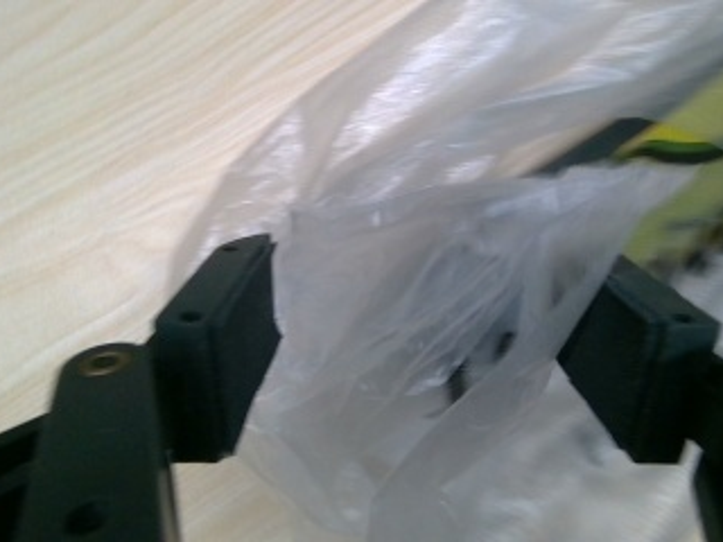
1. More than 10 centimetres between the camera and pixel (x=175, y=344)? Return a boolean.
false
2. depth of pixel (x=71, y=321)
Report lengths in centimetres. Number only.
20.1
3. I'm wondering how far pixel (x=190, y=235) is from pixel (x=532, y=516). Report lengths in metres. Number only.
0.176
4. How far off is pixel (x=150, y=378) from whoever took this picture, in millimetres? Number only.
70
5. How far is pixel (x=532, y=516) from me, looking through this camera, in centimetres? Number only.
18.2
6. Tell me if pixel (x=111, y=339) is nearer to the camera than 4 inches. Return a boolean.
false
